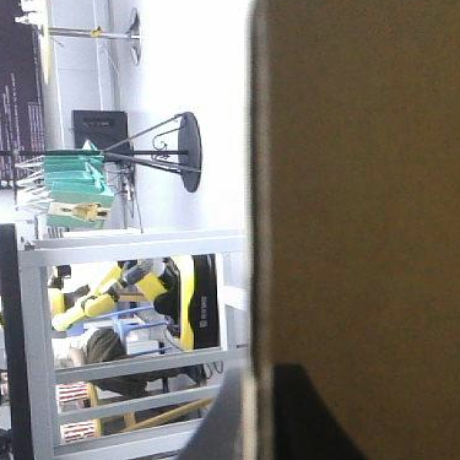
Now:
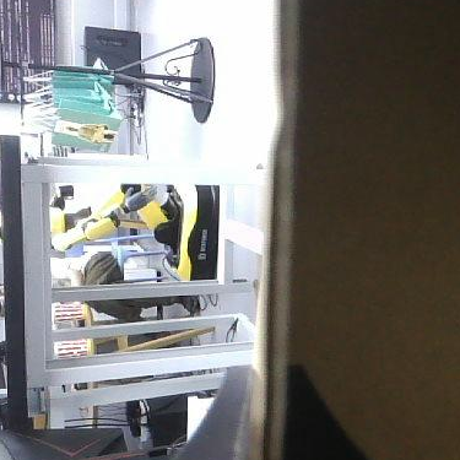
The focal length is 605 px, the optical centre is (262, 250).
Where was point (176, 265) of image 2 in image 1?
[178, 335]
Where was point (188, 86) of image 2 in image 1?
[176, 158]
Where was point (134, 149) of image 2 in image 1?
[127, 222]
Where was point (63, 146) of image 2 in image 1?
[58, 227]
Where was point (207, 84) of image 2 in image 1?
[195, 154]
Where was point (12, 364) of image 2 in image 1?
[19, 453]
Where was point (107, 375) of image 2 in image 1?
[116, 457]
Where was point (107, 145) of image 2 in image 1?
[101, 222]
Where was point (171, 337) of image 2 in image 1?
[178, 410]
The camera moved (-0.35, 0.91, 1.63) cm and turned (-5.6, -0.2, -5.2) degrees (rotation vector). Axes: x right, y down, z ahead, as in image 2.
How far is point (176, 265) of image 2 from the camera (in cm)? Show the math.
Same point in image 1: (178, 335)
Lens distortion: small
Corrected for the turn = (178, 335) rotated by (5.6, 0.2, 5.2) degrees = (176, 268)
Shift in y = 268 − 265 = 3 px, too small to triangulate
Estimated depth ≈ 318.4 cm
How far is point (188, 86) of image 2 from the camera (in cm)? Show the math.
Same point in image 1: (176, 158)
Lens distortion: small
Corrected for the turn = (176, 158) rotated by (5.6, 0.2, 5.2) degrees = (188, 89)
Shift in y = 89 − 86 = 3 px, too small to triangulate
Estimated depth ≈ 348.2 cm
